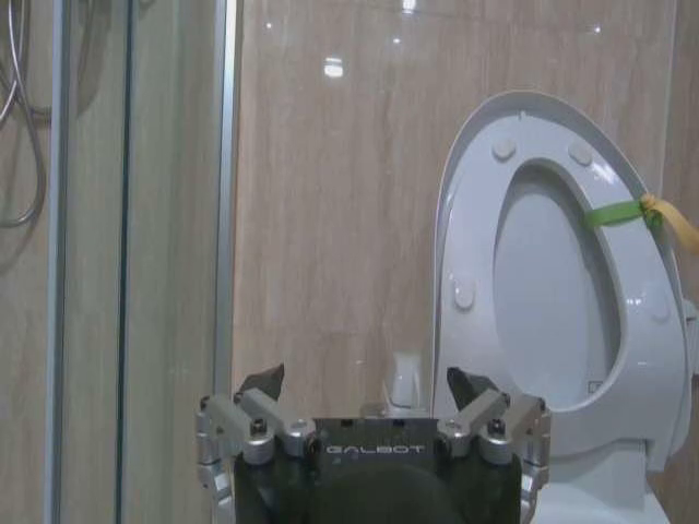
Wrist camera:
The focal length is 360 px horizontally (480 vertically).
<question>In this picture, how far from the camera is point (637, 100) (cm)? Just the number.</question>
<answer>87.7</answer>
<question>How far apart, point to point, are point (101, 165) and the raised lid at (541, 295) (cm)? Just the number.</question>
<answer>92.8</answer>
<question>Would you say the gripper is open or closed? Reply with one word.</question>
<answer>Open</answer>
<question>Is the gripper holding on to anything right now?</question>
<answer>No, the gripper isn't holding anything.</answer>
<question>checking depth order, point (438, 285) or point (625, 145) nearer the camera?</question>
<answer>point (438, 285)</answer>
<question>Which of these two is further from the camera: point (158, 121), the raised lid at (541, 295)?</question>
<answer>point (158, 121)</answer>
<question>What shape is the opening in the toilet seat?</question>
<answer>The opening is an elongated oval.</answer>
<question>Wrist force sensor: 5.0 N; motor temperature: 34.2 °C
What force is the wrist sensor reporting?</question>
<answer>5.0 N</answer>
